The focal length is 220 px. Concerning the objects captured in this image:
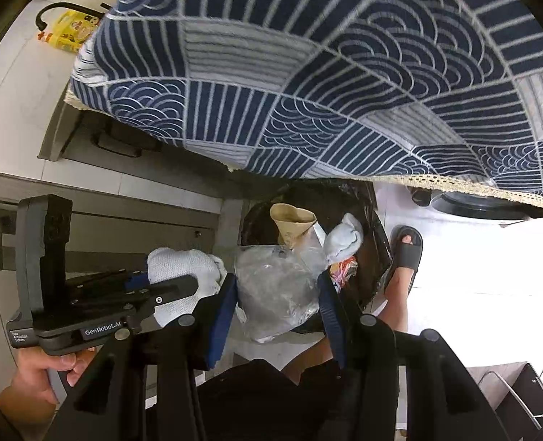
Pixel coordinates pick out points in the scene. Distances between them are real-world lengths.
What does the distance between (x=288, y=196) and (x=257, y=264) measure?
26.7cm

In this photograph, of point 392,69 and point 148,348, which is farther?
point 392,69

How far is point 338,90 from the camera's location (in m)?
0.13

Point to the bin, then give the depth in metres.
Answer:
[379, 238], 0.284 metres

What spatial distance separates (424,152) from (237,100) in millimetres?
192

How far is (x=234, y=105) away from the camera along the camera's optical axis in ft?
0.55

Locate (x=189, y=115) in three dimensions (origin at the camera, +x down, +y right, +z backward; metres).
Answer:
(-0.093, -0.073, -0.172)

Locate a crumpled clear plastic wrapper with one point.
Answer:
(274, 292)

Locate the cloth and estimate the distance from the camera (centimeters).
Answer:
(180, 267), 17.3 centimeters

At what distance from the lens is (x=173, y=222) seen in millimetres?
867

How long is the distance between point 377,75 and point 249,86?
95mm

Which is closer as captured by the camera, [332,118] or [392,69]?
[392,69]

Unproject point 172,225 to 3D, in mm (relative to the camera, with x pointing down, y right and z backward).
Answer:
(17, -415, -865)

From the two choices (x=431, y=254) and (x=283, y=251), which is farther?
(x=431, y=254)

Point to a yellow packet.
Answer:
(71, 31)

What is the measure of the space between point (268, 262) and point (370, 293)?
0.791ft

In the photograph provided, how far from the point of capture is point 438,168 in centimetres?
20.1

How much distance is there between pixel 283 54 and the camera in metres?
0.10

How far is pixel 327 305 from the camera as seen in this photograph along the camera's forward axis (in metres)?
0.10

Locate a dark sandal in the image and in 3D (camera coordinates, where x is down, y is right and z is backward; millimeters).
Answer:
[404,252], at (112, 467, -677)

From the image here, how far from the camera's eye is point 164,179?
0.78 m

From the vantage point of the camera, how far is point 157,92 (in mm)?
141
